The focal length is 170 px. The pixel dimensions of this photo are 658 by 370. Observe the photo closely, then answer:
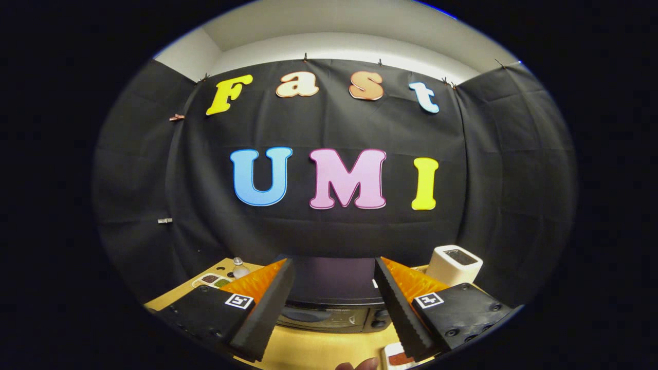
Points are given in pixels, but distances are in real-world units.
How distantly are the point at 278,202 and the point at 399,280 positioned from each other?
0.719m

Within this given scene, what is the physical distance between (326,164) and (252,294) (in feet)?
2.307

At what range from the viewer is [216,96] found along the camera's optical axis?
70.0 cm

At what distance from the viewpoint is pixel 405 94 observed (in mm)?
746

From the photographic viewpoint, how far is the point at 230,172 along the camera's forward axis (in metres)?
0.732

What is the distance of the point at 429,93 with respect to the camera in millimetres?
752

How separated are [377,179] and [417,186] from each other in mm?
218

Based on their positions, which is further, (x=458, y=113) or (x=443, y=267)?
(x=458, y=113)

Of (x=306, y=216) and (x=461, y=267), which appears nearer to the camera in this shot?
(x=461, y=267)

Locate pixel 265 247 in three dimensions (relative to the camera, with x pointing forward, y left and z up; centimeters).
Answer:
(74.4, 33.9, -31.8)

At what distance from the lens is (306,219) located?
29.65 inches

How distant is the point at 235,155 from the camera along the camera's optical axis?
72.9 centimetres

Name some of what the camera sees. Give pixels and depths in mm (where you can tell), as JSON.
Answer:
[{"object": "white container", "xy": [455, 264], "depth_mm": 351}, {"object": "toaster oven", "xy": [331, 303], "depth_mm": 245}, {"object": "wooden table", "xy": [318, 349]}, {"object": "small seasoning tray", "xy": [212, 280], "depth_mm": 419}]

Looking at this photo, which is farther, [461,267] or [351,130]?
[351,130]

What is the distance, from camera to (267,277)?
0.101 m

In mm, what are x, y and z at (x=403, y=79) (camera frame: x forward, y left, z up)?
(742, -426, 790)

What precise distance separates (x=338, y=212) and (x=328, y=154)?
0.996 ft

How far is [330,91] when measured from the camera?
72.7cm
